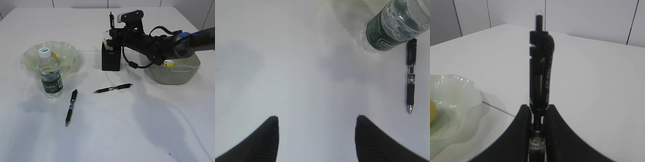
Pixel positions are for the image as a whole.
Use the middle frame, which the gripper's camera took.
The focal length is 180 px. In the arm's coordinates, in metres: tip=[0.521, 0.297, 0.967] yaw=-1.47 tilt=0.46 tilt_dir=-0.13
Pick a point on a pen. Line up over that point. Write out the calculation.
Pen: at (410, 74)
Where the gripper would land: (303, 108)
Gap right in the picture ≈ 0.197 m
Gap up in the picture ≈ 0.064 m
Picture right, in the arm's axes = (cos(yaw), sin(yaw)) = (cos(-1.47), sin(-1.47)) = (0.101, -0.995)
Picture up, in the arm's axes = (-sin(yaw), cos(yaw)) = (0.995, 0.101)
Move = gap right * picture right + gap up * picture up = 0.197 * (0.101, -0.995) + 0.064 * (0.995, 0.101) = (0.084, -0.190) m
Goal = tip + move = (0.521, 0.297) + (0.084, -0.190) = (0.605, 0.107) m
Length of the move = sqrt(0.084^2 + (-0.190)^2) = 0.208 m
Lined up to begin with (within 0.02 m)? 0.208 >= 0.02, so no
